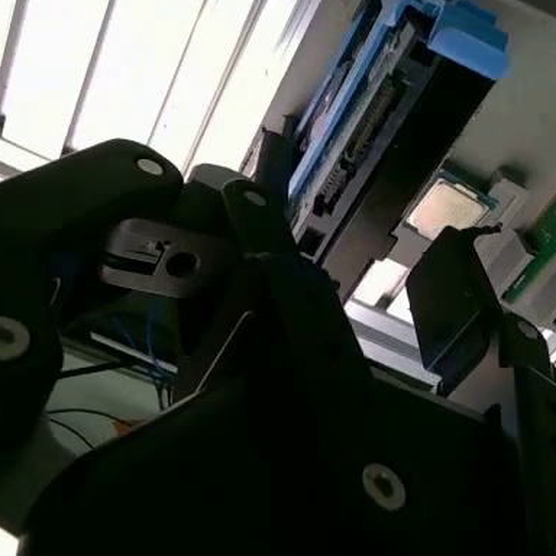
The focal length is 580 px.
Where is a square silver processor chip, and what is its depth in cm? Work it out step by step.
Location: (448, 204)
Edges: (423, 236), (469, 190)
Apparent size = √((469 - 423)² + (236 - 190)²) = 65 px
Physical size ≈ 3.3 cm
Depth = focal length × physical size / apparent size = 580 × 3.3 / 65 = 29.4 cm
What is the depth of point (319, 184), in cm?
15.2
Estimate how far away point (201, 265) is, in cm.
10.7
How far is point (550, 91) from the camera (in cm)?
27.3
